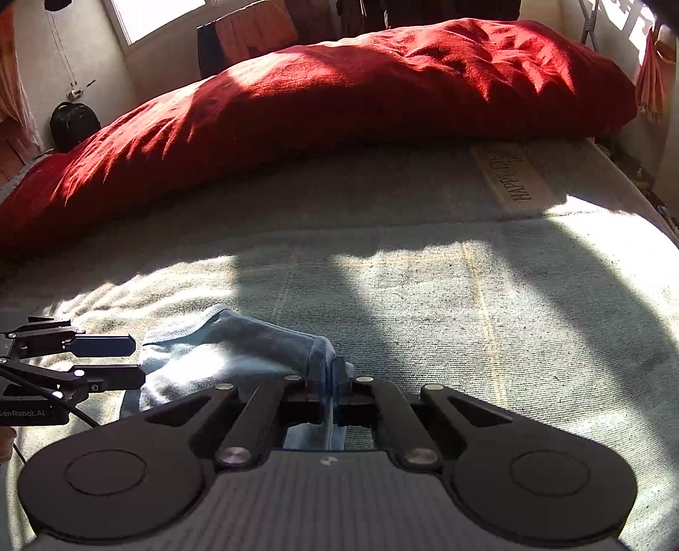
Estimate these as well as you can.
Prompt: Can you tell if point (x=188, y=270) is closer to the camera than point (x=273, y=194)? Reply YES or NO.
Response: YES

Prompt: Checking: how far is point (x=243, y=282) from my camera right now in inches?
Response: 11.3 in

Prompt: Which is the more faraway one, point (x=258, y=368) or point (x=368, y=191)?
Response: point (x=368, y=191)

Prompt: More than 5 in between the camera and point (x=411, y=208)? Reply YES or NO.
Response: YES

Prompt: How far away does point (x=492, y=134) sit from the point where this was shot in inches?
Response: 13.7 in

